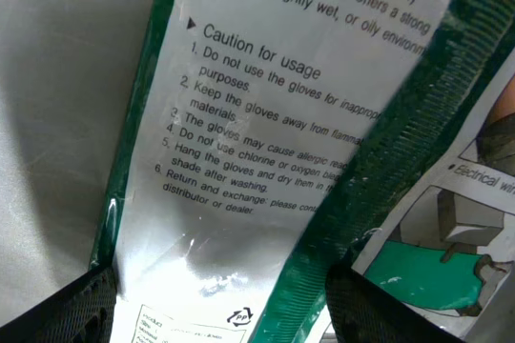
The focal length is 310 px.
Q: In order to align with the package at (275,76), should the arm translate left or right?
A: right
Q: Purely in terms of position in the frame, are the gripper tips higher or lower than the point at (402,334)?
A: higher
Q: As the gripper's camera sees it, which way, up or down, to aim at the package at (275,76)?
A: up
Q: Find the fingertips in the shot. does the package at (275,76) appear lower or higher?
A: higher
